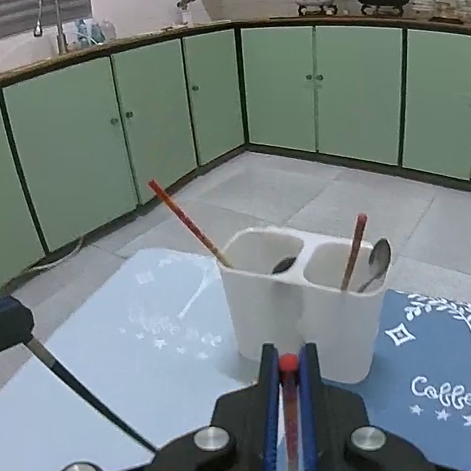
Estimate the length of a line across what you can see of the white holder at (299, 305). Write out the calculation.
True size ≈ 14.1 cm
Opposite edges: (224, 289), (379, 317)
Apparent size = √((379 - 224)² + (317 - 289)²) = 158 px
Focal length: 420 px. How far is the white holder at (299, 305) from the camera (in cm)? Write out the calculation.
Depth = focal length × true size / apparent size = 420 × 14.1 / 158 = 37.5 cm
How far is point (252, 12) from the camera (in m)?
2.503
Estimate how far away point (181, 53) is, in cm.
179.5
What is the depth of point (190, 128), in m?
1.995
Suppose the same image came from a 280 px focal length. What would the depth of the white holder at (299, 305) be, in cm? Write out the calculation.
Depth = focal length × true size / apparent size = 280 × 14.1 / 158 = 25.0 cm
